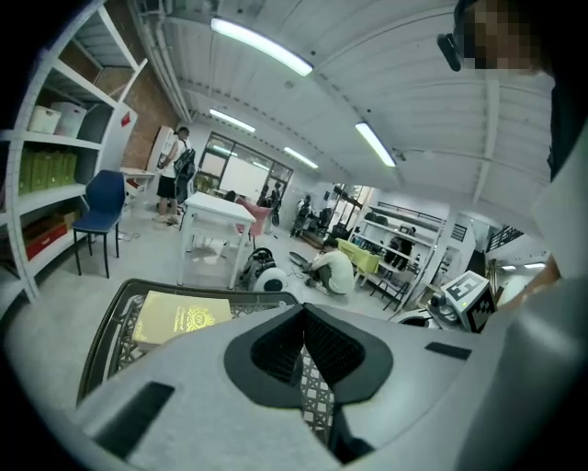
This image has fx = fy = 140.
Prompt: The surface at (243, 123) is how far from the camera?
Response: Approx. 269 centimeters.

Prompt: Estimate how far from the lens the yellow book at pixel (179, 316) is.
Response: Approx. 24 centimeters.

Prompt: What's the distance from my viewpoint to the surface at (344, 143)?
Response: Approx. 276 centimeters.

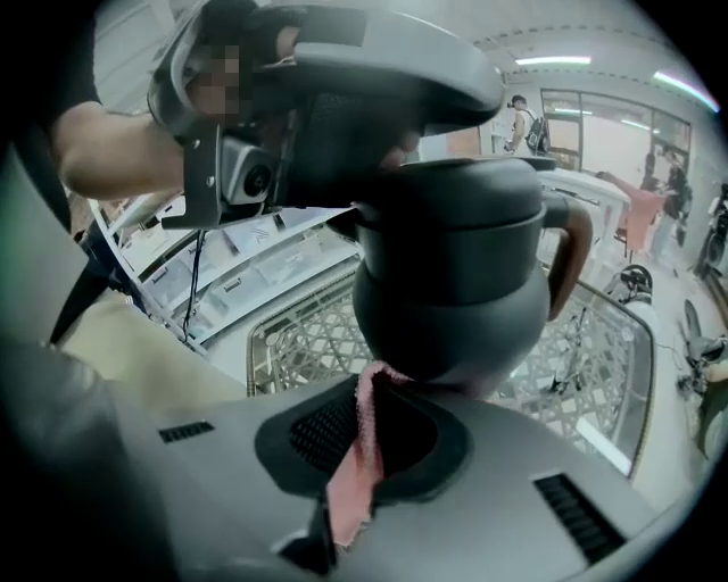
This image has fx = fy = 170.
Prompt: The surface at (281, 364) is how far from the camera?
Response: Approx. 28 centimeters.

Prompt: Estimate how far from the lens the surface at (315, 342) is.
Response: Approx. 30 centimeters.

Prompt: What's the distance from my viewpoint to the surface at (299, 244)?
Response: Approx. 139 centimeters.

